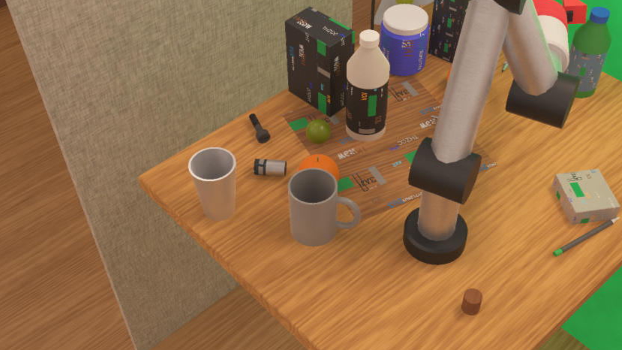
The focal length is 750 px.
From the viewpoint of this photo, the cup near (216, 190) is 109.0 cm away.
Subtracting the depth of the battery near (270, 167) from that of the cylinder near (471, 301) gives -18.8 cm.
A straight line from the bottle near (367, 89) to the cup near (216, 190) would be 28.9 cm long.
